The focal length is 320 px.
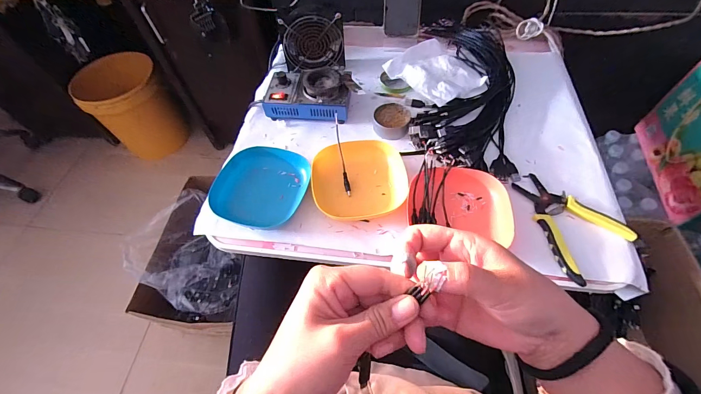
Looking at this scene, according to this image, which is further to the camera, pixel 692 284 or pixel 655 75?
pixel 655 75

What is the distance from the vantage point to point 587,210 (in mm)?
444

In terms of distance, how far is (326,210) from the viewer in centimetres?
46.4

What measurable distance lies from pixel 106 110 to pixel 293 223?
1.064 metres

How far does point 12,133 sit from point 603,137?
207.9cm

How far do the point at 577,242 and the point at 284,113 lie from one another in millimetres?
496

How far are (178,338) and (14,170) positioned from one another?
1.020 m

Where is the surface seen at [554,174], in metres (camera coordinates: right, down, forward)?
(0.318, -0.035, 0.492)

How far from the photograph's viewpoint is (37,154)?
1.274 metres

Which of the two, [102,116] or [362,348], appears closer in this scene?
[362,348]

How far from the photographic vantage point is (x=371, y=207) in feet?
1.555

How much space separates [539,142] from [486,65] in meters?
0.198

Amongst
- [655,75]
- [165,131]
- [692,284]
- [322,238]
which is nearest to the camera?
[322,238]

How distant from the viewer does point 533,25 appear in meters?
0.651

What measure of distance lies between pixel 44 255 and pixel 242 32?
1136mm

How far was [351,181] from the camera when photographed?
493 millimetres

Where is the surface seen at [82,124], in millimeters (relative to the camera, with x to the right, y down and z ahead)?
(-1407, -383, 1657)

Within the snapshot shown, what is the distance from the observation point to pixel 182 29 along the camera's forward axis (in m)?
0.819

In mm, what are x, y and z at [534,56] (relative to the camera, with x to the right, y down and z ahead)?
(373, -286, 642)

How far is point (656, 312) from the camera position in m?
0.636

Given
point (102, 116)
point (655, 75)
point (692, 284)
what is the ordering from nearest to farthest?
point (692, 284), point (655, 75), point (102, 116)

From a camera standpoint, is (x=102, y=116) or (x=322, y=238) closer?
(x=322, y=238)

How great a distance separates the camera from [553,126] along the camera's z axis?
0.545 metres
